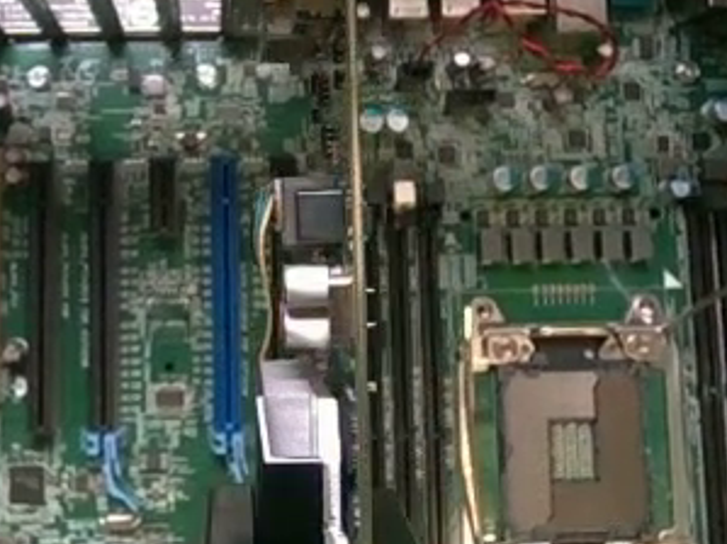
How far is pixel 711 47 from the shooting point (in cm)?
35.4

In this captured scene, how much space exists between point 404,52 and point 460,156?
0.041 meters

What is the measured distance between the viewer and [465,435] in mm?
335

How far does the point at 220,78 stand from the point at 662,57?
158 millimetres

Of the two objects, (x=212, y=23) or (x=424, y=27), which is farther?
(x=424, y=27)

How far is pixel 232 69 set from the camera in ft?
1.073

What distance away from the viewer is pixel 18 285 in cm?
31.5

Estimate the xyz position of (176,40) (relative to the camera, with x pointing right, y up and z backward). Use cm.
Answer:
(-6.5, 8.1, -32.4)

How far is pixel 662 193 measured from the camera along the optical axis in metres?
0.349

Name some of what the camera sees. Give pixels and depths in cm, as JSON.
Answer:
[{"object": "gpu", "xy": [292, 537], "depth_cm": 12.3}]

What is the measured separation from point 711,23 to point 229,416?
0.720 ft

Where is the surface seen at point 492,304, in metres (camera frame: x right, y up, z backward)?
(0.042, -0.010, -0.337)

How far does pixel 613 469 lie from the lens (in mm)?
343

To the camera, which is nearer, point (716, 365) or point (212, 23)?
point (212, 23)

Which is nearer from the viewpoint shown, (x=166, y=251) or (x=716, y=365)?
(x=166, y=251)

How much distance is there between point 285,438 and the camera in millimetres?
128

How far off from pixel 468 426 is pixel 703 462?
81mm

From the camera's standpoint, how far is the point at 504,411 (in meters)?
0.337
